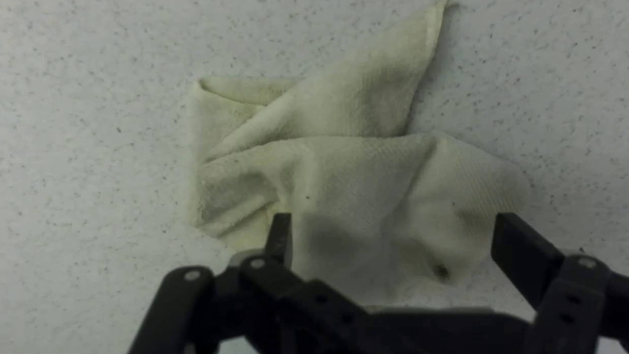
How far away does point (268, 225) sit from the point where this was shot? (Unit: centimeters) Point (268, 225) sits 22.5 centimeters from the camera.
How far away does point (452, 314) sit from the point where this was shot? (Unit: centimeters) Point (452, 314) sits 9.5 centimeters from the camera.
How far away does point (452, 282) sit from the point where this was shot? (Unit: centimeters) Point (452, 282) sits 22.6 centimeters from the camera.
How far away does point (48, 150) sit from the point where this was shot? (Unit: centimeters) Point (48, 150) sits 21.5 centimeters from the camera.
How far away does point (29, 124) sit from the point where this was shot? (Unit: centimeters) Point (29, 124) sits 20.8 centimeters from the camera.
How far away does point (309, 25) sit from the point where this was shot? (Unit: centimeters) Point (309, 25) sits 18.3 centimeters from the camera.
